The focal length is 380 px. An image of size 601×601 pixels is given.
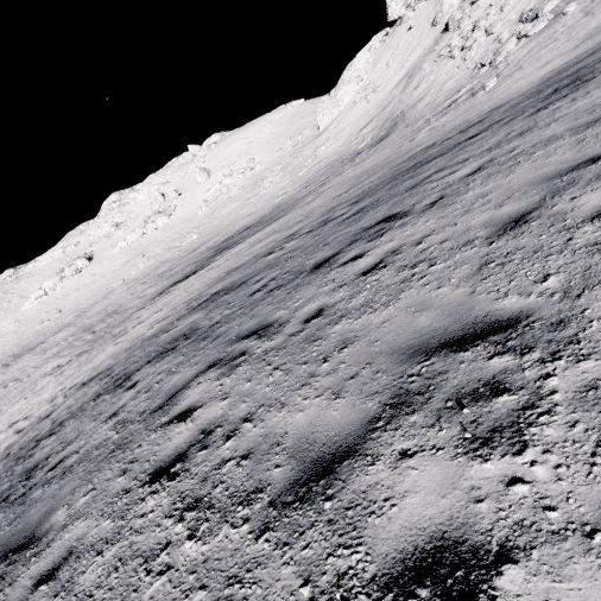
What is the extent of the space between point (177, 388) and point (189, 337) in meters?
3.24

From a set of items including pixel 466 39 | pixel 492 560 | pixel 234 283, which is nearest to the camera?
pixel 492 560

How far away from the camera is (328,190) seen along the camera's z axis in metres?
24.1

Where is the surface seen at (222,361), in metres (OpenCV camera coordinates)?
(-1.30, 0.99, 6.39)

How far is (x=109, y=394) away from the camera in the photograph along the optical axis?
9.54m

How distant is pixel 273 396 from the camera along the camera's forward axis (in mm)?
4434

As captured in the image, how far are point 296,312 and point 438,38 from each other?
143ft

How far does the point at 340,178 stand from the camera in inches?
1068

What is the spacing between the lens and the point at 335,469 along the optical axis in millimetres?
2952

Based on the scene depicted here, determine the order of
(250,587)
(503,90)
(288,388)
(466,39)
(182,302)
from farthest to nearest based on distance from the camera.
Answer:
(466,39) → (503,90) → (182,302) → (288,388) → (250,587)

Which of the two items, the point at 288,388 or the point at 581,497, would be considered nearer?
the point at 581,497

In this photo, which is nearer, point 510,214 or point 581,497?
point 581,497

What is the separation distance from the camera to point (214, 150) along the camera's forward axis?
71551 millimetres

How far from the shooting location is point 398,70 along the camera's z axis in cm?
4280

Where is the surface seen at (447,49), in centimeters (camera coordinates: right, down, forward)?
(1319, -2271, 3271)

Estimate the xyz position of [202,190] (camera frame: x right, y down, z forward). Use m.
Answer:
(-16.70, -18.83, 62.80)

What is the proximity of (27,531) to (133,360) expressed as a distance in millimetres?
6625

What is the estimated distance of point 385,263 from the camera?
6294 millimetres

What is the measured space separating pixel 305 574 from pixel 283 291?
20.2 feet

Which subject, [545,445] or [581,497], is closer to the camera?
[581,497]

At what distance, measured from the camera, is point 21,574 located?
425 centimetres

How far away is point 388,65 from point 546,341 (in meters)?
53.3

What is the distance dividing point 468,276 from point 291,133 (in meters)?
62.4
